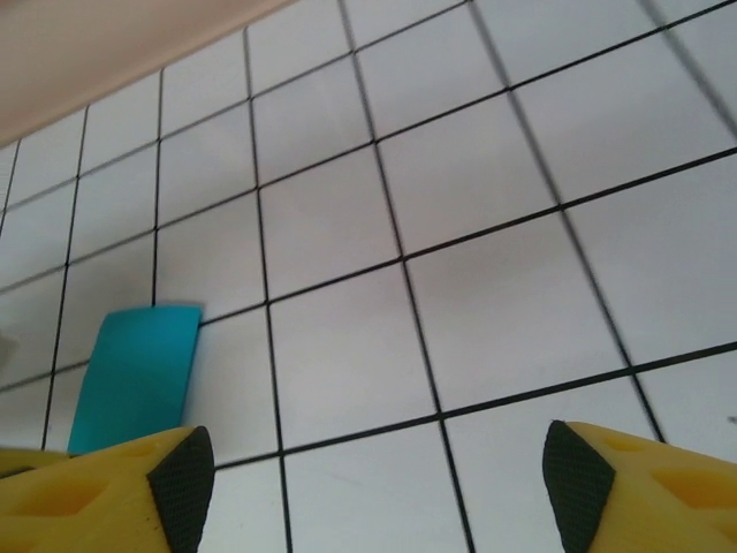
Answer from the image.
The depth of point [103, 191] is 17 inches.
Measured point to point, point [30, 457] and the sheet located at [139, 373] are 4 inches apart.
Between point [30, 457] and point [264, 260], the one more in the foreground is point [30, 457].
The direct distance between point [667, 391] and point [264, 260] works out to 10 inches.
